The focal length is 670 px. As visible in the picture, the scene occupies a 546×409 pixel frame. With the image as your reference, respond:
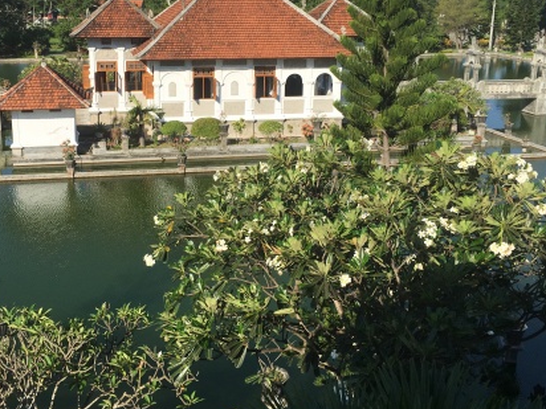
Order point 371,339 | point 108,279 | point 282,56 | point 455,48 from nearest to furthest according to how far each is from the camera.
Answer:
point 371,339 < point 108,279 < point 282,56 < point 455,48

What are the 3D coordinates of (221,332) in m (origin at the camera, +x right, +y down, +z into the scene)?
(-0.53, 1.32, 6.92)

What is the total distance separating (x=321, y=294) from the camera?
6.53 metres

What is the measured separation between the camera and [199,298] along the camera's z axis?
7289mm

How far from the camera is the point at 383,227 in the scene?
700 centimetres

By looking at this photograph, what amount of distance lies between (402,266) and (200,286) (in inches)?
85.6

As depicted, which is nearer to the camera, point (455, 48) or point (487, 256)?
point (487, 256)

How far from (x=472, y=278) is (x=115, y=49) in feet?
59.0

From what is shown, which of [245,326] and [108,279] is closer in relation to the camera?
[245,326]

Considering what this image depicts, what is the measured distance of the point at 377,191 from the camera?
7.80 m

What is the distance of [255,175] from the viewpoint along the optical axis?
9.13m

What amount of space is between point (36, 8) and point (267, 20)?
146 feet

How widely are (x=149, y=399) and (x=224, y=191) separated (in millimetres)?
3047

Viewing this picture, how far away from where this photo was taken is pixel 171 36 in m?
21.3

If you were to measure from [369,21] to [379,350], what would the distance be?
1148 centimetres

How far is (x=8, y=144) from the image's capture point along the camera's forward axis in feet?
72.9

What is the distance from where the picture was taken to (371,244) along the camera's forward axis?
22.2ft

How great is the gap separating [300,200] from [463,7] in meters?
55.3

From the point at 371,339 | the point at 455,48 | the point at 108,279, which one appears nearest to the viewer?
the point at 371,339

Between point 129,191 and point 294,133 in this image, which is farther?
point 294,133

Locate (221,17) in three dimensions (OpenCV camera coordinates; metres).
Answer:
(-1.70, -6.26, 21.95)

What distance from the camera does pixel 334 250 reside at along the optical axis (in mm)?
6798

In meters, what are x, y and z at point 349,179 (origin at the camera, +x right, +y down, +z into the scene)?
(1.05, -0.35, 9.31)
